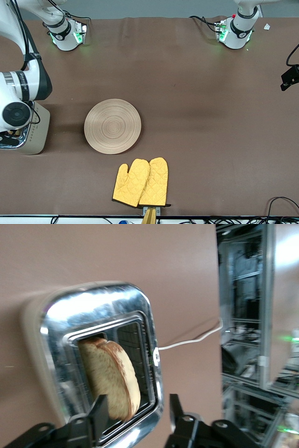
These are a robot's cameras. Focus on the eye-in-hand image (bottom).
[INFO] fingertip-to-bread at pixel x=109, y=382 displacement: left: 0.035 m, up: 0.002 m, forward: 0.042 m
